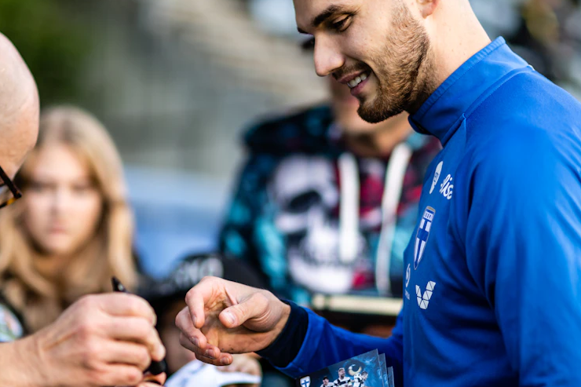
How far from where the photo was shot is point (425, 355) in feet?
7.32

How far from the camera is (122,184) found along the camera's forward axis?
4797 millimetres

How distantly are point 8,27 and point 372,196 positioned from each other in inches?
178

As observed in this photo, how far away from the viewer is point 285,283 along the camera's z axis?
169 inches

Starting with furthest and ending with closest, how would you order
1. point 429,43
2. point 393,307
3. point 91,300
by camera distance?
point 393,307 → point 429,43 → point 91,300

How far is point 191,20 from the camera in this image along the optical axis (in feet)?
37.9

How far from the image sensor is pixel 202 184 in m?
9.00

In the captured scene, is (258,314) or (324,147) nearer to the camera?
(258,314)

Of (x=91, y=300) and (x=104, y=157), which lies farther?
(x=104, y=157)

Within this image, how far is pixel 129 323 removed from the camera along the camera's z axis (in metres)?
1.79

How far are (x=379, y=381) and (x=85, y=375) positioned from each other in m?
0.85

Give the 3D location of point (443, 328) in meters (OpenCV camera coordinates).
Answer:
(0.36, 0.32, 2.18)

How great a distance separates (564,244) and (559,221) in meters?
0.05

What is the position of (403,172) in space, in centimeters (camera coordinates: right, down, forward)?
(54, -10, 439)

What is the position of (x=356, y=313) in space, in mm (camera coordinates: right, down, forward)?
(262, 481, 3705)

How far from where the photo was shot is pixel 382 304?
12.1 feet

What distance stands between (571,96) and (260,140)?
8.52 ft

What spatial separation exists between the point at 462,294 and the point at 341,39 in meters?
0.72

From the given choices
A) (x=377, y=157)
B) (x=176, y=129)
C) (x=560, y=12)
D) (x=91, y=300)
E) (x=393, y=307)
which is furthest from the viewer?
(x=560, y=12)

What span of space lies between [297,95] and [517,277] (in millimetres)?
10161

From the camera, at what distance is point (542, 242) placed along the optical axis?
186 centimetres

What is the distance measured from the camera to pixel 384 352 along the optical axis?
8.51 ft
